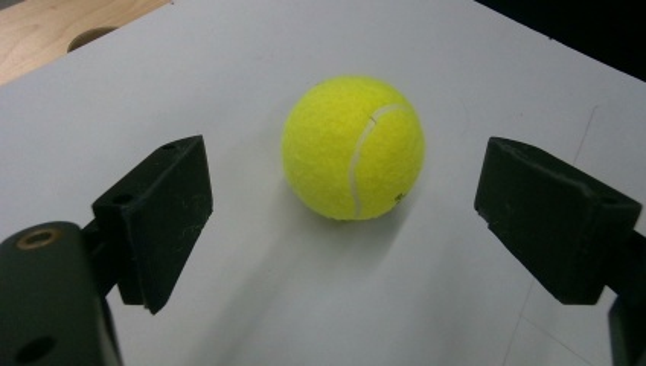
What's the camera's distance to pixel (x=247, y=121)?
~7.9 inches
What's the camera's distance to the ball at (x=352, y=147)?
~5.0 inches
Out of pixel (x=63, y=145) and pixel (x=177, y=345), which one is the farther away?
pixel (x=63, y=145)
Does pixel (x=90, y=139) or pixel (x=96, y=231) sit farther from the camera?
pixel (x=90, y=139)
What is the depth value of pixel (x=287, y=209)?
~6.8 inches
